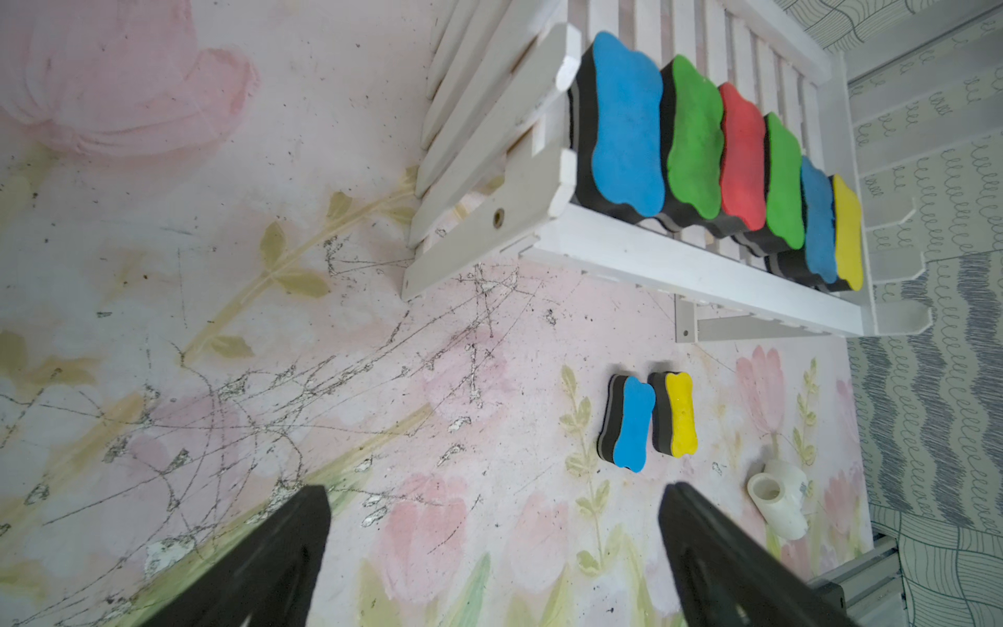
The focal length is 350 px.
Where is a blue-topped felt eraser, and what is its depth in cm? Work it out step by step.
Pixel: (618, 81)
Edges: (615, 37), (620, 218)
Size in pixels = √((620 − 615)² + (218 − 37)²) = 181 px
True size ≈ 7.2 cm
Depth = focal length × true size ÷ size in pixels = 350 × 7.2 ÷ 181 = 13.9 cm
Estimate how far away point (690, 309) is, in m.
0.358
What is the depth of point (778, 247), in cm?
19.5
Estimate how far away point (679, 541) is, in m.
0.087
